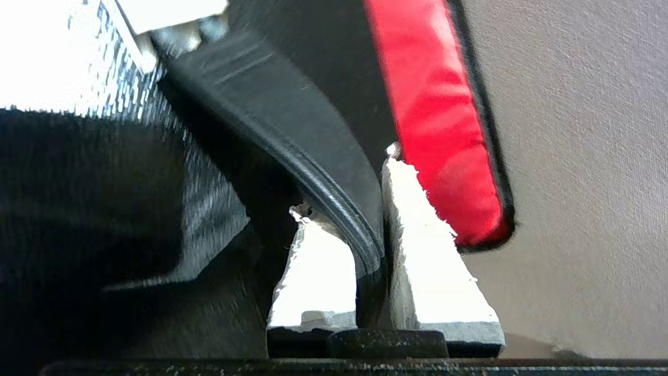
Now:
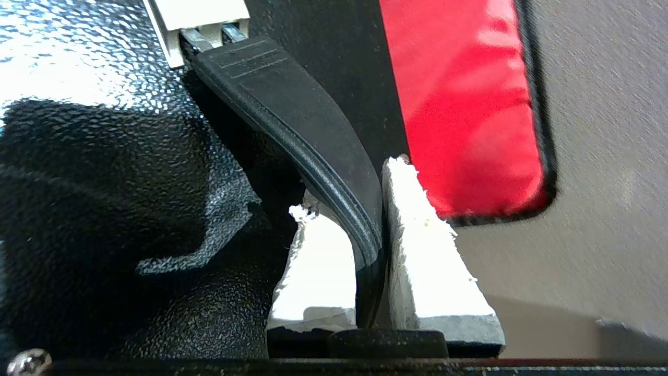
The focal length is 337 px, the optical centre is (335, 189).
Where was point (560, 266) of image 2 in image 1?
[523, 292]
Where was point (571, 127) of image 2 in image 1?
[523, 167]
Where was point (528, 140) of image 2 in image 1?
[486, 177]
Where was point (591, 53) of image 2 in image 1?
[535, 103]
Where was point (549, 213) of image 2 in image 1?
[510, 244]
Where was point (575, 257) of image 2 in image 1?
[536, 284]
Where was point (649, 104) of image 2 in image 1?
[587, 150]
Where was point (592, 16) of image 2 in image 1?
[533, 72]
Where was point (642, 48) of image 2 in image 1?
[577, 102]
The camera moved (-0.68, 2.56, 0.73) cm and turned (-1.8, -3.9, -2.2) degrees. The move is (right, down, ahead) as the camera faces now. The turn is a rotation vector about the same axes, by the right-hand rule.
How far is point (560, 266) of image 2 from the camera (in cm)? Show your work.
In image 1: (523, 292)
Lens distortion: small
Corrected for the turn = (523, 292) rotated by (1.8, 3.9, 2.2) degrees = (548, 292)
Shift in y = 292 - 266 = 26 px
Pixels from centre = 292 - 189 = 103 px
Depth = (focal length · move down - pixels from centre · move ahead) / shift = (337 · 2.56 - 103 · 0.73) / 26 = (862.72 - 75.19) / 26 = 787.53 / 26 = 30.3 cm
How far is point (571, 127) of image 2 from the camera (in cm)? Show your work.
In image 1: (523, 167)
Lens distortion: small
Corrected for the turn = (523, 167) rotated by (1.8, 3.9, 2.2) degrees = (556, 163)
Shift in y = 163 - 127 = 36 px
Pixels from centre = 163 - 189 = -26 px
Depth = (focal length · move down - pixels from centre · move ahead) / shift = (337 · 2.56 - (-26) · 0.73) / 36 = (862.72 - (-18.98)) / 36 = 881.7 / 36 = 24.5 cm
